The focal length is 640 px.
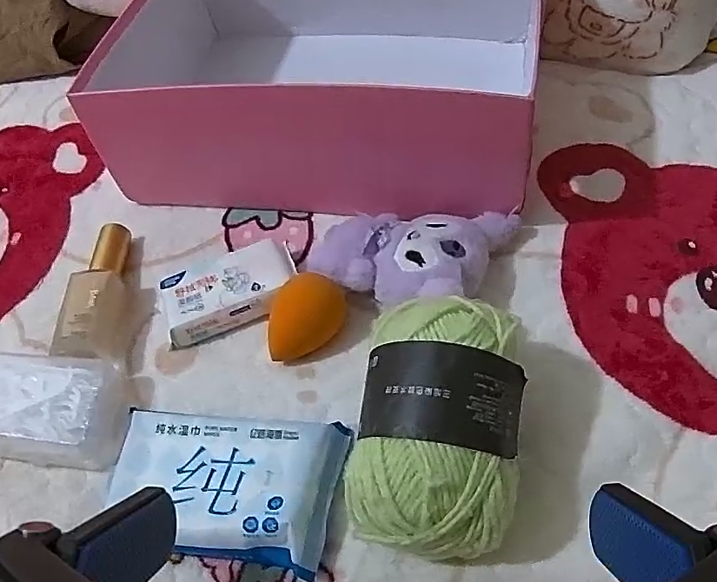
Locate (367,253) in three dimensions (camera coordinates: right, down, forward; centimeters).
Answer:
(0.5, -2.1, 35.9)

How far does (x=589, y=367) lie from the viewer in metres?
0.329

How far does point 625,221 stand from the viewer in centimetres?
37.7

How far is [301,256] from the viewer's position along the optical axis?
0.403 meters

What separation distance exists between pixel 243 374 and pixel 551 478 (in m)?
0.176

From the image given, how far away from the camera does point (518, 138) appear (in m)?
0.318

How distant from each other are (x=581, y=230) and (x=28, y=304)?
0.370m

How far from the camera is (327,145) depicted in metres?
0.352

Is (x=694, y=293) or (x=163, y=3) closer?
(x=694, y=293)

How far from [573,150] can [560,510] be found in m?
0.245

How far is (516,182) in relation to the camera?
348mm

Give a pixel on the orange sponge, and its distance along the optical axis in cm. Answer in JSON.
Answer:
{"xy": [305, 318], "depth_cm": 34.5}

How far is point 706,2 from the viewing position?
0.410 m

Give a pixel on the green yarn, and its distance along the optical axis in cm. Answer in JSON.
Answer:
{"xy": [437, 431], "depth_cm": 25.4}

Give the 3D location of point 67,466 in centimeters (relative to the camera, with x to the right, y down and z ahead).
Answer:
(-16.7, 9.7, 33.4)

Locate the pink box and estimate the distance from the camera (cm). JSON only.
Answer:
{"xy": [318, 135], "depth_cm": 34.7}

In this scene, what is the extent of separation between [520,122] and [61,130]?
0.398 meters

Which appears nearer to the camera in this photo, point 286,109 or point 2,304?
point 286,109

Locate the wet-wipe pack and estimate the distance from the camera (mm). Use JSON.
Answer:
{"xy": [229, 489], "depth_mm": 299}

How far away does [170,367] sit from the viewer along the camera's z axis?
36.9 centimetres

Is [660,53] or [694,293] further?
[660,53]

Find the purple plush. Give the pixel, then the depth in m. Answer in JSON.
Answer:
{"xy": [422, 257], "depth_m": 0.345}
